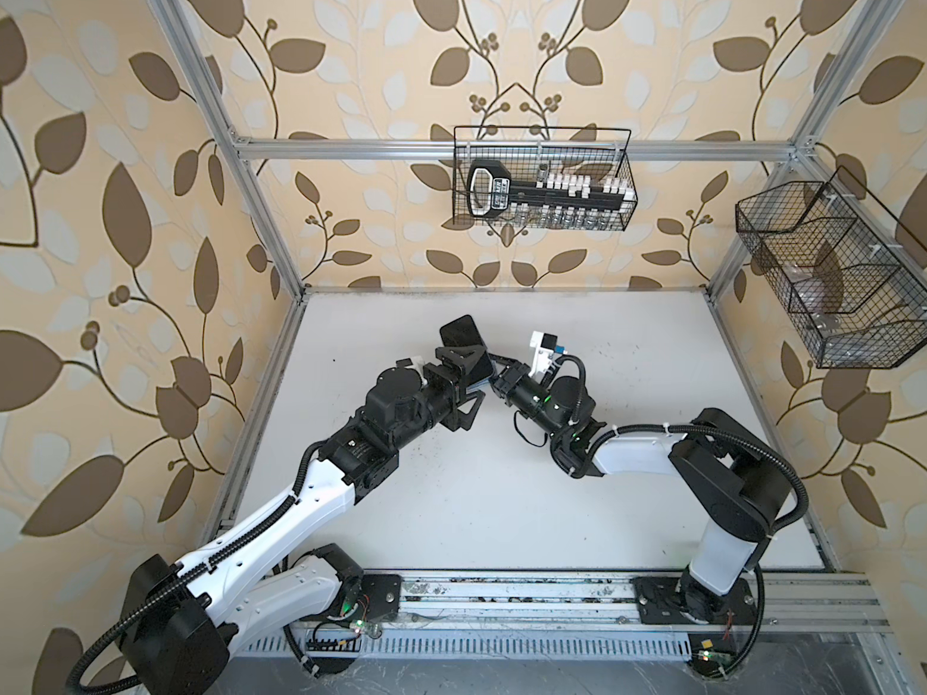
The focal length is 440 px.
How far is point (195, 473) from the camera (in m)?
0.845
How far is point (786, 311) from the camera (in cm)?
76.3
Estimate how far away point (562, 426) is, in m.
0.696
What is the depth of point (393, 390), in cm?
55.3
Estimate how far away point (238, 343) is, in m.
1.000
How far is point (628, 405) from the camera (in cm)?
99.7
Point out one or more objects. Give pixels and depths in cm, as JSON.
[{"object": "black tool with white bits", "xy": [556, 198], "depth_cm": 83.9}]
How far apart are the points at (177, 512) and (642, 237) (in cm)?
117.1
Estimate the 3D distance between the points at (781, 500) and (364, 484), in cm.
48.1
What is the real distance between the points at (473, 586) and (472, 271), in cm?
76.5
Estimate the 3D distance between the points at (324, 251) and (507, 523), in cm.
81.6
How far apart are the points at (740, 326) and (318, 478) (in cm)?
111.4
